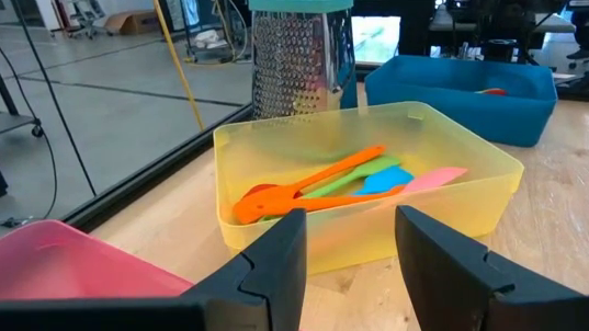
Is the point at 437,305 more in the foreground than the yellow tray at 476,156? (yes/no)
yes
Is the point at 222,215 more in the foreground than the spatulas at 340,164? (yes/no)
yes
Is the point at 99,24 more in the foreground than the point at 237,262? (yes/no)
no
